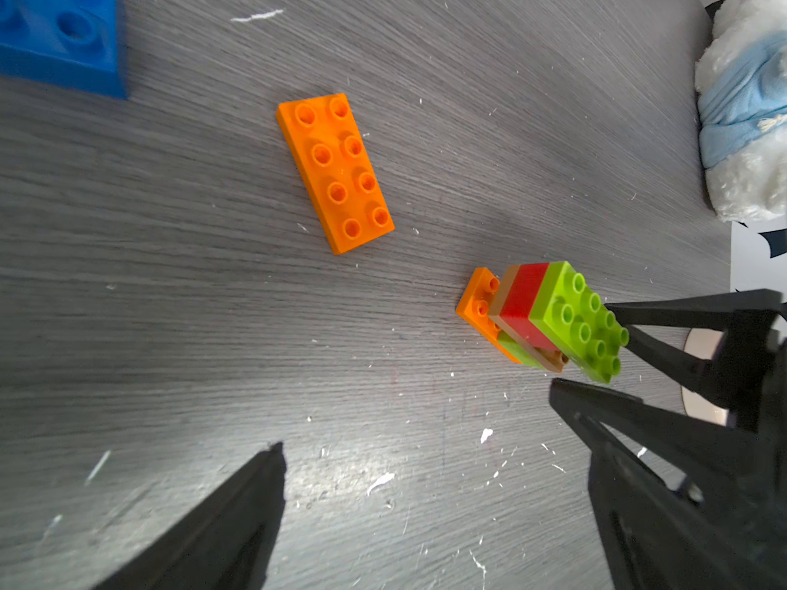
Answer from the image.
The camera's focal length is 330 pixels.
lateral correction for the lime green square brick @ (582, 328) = right
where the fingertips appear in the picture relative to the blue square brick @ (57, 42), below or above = below
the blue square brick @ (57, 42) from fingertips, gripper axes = left: 108 mm, up: 104 mm and forward: 52 mm
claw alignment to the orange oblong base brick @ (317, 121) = left: 50 mm and up: 83 mm
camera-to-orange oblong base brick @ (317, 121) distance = 143 mm
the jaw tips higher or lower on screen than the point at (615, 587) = higher
